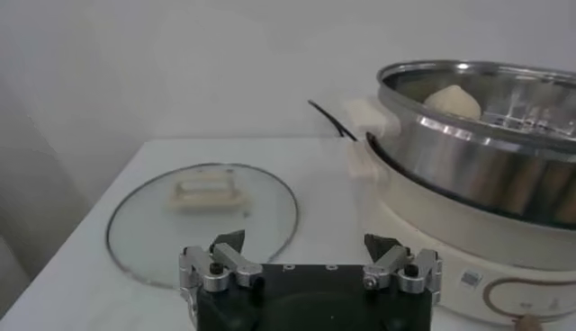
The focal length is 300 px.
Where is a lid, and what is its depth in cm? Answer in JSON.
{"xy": [202, 201], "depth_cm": 42.4}
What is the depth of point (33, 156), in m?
0.66
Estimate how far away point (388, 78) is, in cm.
37.4
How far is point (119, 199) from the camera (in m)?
0.47
